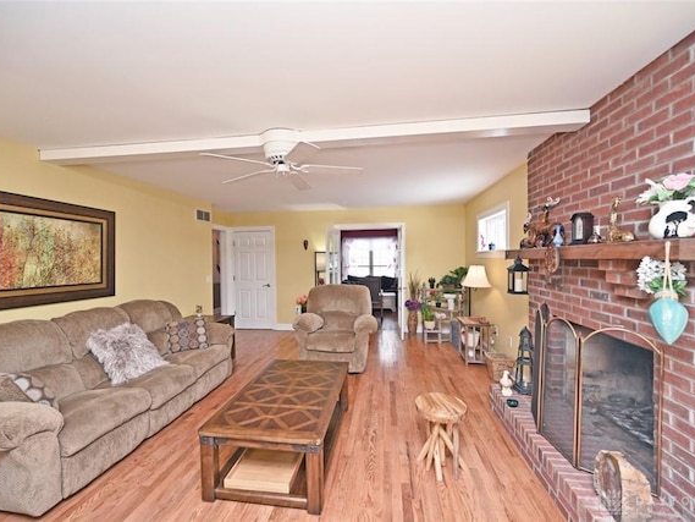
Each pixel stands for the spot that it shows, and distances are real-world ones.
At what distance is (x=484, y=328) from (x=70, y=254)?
185 inches

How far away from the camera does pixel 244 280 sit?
21.3 ft

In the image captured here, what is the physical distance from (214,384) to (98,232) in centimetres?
192

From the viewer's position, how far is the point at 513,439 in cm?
234

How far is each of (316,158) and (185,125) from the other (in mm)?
1144

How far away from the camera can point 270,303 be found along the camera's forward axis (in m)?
6.40

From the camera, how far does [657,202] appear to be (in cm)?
148

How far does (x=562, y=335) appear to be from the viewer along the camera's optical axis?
2.21m

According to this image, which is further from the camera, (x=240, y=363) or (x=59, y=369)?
(x=240, y=363)

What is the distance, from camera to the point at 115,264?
343cm

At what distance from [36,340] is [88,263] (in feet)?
3.39

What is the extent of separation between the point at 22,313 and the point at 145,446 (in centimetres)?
149

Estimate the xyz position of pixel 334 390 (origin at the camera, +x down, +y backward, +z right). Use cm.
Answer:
(89, -226, -10)

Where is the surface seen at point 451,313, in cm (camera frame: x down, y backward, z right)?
(83, -527, 164)

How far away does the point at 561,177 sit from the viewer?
250cm

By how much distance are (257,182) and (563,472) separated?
3.73 metres

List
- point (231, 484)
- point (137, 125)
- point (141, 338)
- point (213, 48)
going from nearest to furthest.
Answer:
point (213, 48)
point (231, 484)
point (137, 125)
point (141, 338)

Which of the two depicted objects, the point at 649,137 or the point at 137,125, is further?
the point at 137,125

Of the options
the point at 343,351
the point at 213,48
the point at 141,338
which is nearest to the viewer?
the point at 213,48

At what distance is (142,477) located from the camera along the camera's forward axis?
199 centimetres

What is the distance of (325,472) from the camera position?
204 centimetres

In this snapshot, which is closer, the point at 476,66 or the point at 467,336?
the point at 476,66

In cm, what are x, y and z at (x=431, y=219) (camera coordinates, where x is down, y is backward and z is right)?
(-75, -597, 151)
